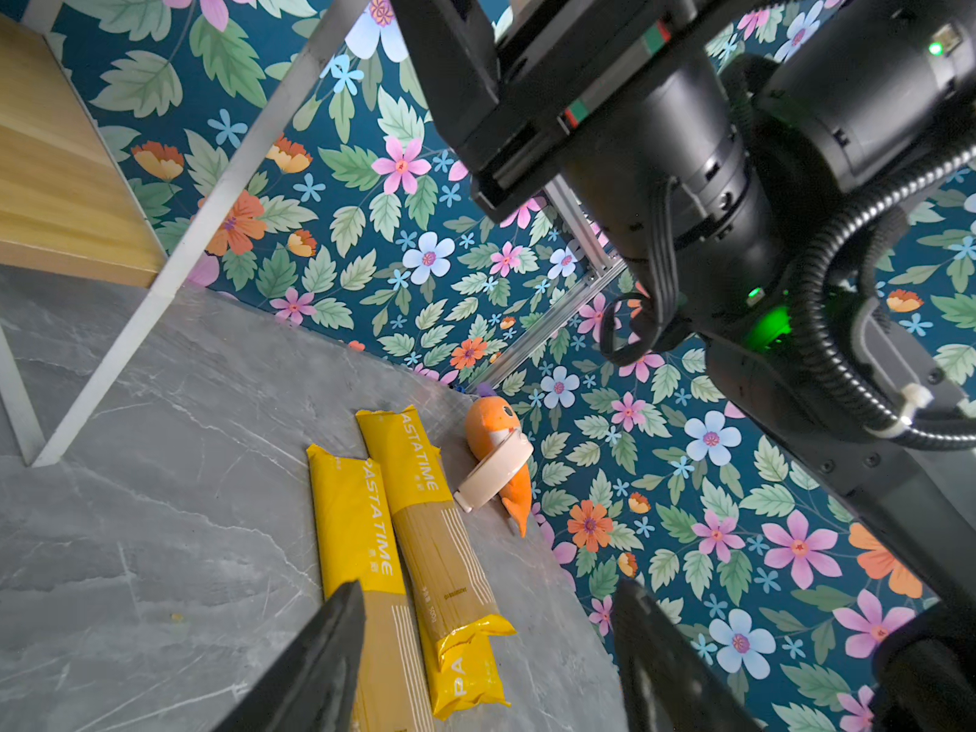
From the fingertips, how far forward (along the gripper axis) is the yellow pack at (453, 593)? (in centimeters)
21.0 centimeters
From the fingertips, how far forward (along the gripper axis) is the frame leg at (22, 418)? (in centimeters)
16.6 centimeters
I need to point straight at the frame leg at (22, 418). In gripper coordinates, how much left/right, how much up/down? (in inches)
Left 11.9 inches; down 2.2 inches
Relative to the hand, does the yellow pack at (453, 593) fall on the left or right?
Left
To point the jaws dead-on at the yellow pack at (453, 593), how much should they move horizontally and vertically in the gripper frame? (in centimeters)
Left 3.6 centimeters; down 28.0 centimeters
